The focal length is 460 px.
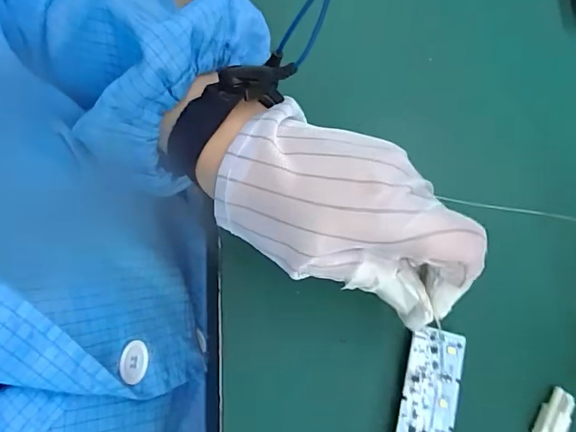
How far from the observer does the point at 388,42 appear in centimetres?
33.0

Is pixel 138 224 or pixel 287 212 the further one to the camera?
pixel 138 224

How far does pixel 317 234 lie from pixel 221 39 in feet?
0.344

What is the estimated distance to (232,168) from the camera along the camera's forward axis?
193mm

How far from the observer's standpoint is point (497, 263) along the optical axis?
0.843 ft

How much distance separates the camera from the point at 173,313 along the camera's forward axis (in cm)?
26.0

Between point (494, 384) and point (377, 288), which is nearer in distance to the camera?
point (377, 288)

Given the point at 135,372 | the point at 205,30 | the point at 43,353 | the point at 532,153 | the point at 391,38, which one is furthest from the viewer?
the point at 391,38

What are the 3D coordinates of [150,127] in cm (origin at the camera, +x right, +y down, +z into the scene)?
(-6.2, -4.0, 20.3)

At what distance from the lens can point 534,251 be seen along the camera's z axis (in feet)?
0.840

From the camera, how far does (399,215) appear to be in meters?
0.173

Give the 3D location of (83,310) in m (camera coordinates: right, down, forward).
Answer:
(-0.090, 0.041, 0.203)

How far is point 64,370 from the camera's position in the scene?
180 mm

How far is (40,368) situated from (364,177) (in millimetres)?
141

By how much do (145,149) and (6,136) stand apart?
0.057 m

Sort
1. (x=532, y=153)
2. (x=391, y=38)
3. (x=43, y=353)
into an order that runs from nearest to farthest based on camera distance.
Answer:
(x=43, y=353) < (x=532, y=153) < (x=391, y=38)

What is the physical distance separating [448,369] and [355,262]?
0.265ft

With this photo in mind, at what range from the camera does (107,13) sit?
0.196 meters

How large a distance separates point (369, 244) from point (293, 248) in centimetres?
3.0

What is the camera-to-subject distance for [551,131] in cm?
29.4

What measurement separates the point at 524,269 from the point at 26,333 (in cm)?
24.0

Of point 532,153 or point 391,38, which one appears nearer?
point 532,153

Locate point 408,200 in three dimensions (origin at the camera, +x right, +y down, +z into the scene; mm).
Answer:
(46, -6, 176)
